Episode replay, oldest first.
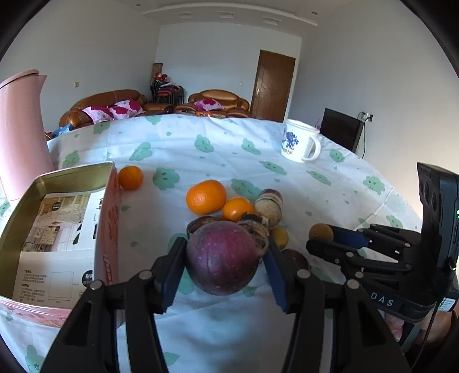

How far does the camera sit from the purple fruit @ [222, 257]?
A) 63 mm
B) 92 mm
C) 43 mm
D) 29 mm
B
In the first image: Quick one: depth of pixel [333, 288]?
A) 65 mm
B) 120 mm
A
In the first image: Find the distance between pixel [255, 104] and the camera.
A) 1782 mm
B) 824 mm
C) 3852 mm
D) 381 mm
C
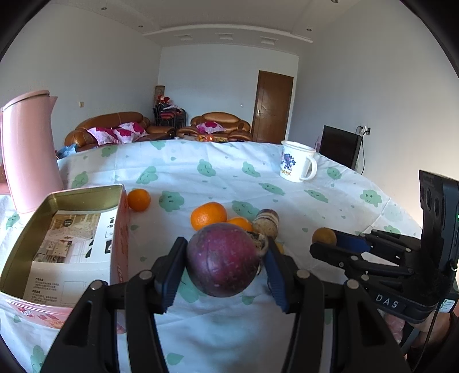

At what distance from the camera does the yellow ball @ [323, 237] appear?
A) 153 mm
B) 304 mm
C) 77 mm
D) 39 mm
A
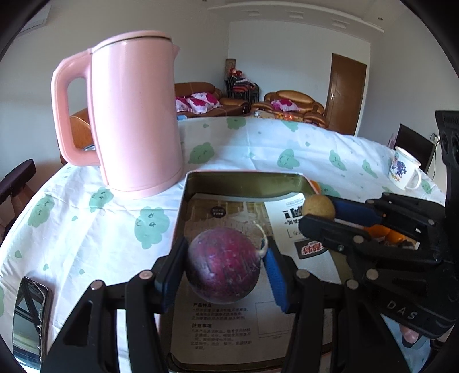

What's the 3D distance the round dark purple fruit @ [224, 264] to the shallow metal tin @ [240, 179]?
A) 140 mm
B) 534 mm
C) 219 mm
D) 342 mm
A
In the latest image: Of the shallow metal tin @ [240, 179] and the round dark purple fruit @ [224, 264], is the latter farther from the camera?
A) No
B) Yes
A
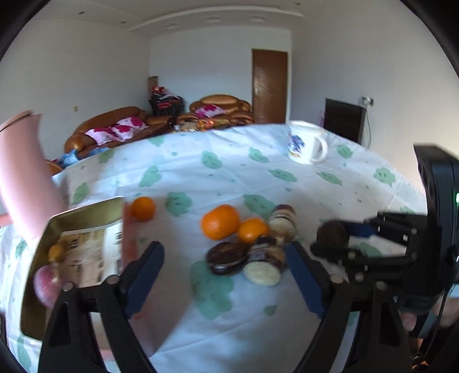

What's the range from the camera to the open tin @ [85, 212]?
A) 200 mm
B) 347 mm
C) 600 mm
A
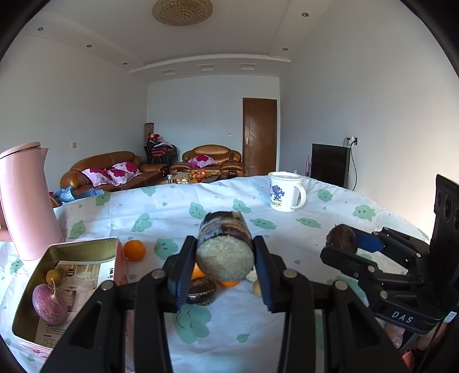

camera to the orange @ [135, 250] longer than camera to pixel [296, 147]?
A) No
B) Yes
A
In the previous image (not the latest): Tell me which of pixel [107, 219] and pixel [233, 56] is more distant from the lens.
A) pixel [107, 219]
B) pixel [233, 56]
B
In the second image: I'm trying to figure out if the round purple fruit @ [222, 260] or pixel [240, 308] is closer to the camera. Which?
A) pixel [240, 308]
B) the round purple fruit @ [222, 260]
B
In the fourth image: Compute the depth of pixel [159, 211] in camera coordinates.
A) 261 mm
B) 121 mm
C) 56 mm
A
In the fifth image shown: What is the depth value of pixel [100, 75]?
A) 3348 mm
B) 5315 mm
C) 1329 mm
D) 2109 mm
D
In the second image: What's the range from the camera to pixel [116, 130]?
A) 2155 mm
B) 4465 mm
A
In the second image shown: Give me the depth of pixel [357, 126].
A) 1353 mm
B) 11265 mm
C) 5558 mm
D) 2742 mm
A
